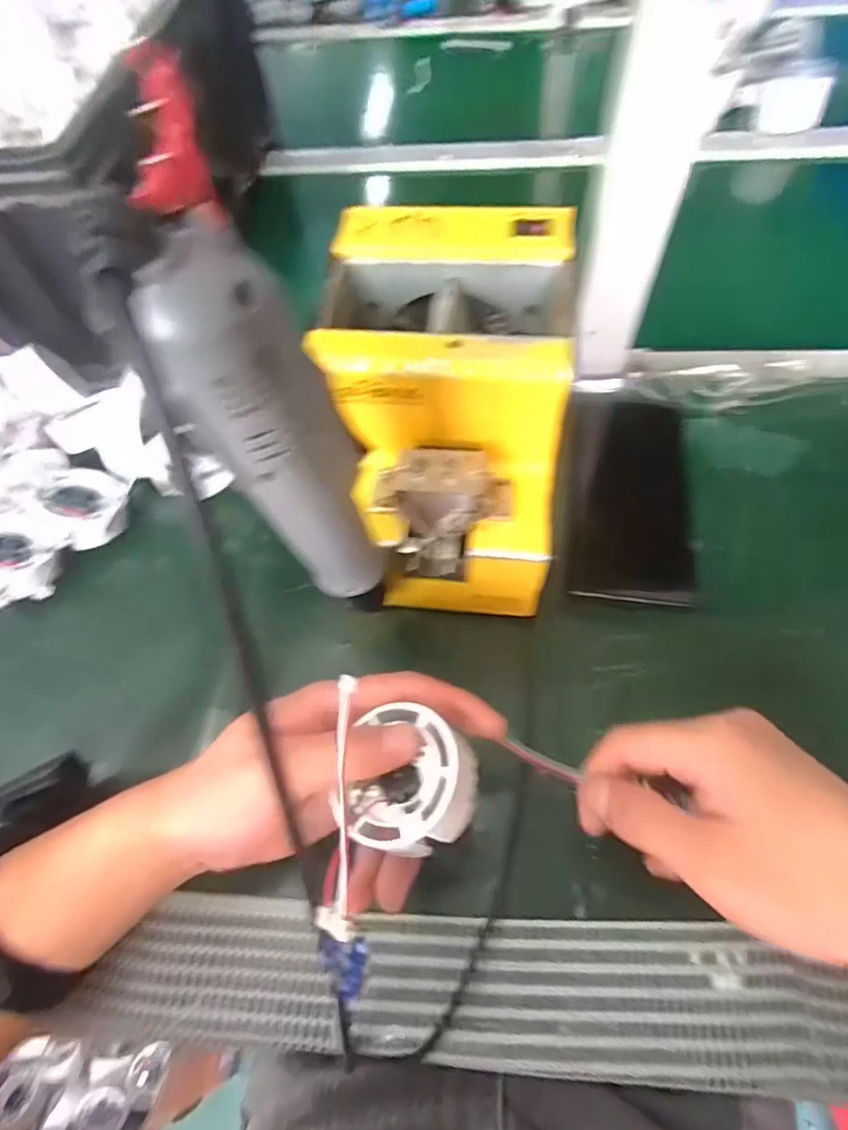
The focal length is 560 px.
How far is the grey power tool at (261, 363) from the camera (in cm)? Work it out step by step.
Opposite edges: (132, 59), (376, 591)
Real size parallel to the image plane ≈ 19.0 cm
Size in pixels = √((376 − 132)² + (591 − 59)²) = 585 px
Depth = focal length × real size ÷ size in pixels = 560 × 19.0 ÷ 585 = 18.2 cm
